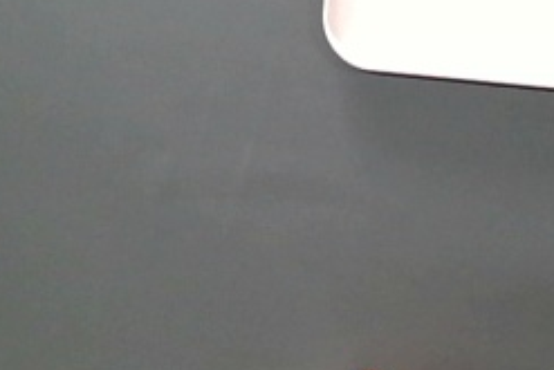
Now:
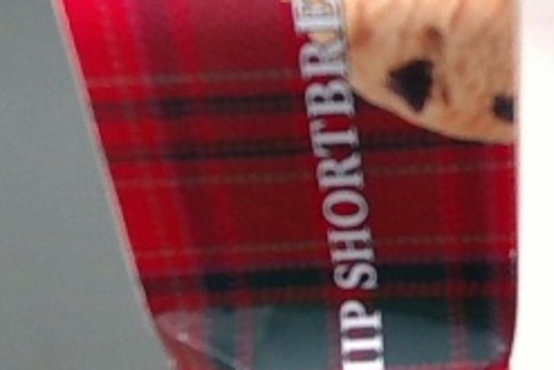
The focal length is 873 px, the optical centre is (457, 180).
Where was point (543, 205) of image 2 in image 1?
out of view
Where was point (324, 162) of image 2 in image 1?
out of view
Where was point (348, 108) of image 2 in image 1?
out of view
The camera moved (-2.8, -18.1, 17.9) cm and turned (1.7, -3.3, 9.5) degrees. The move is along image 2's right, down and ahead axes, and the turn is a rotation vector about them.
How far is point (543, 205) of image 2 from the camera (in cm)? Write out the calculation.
Match in image 1: out of view, so can't triangulate
Depth by eye ≈ 40.2 cm
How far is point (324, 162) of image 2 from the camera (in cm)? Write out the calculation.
Match in image 1: out of view, so can't triangulate
Depth by eye ≈ 8.4 cm
